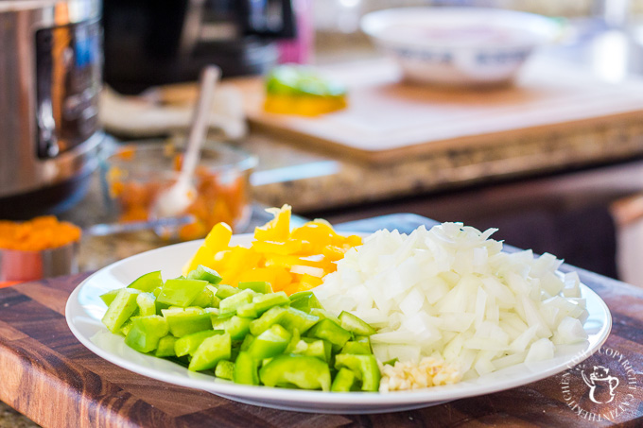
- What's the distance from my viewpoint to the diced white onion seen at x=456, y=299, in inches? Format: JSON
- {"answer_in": 24.9}
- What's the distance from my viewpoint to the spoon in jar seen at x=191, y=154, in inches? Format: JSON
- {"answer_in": 41.1}
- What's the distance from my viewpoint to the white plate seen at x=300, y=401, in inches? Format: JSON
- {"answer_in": 23.5}
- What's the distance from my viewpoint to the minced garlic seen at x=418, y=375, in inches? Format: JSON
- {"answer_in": 23.8}
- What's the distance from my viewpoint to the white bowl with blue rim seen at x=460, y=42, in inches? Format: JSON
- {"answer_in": 57.1}
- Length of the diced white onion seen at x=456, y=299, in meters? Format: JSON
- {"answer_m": 0.128}
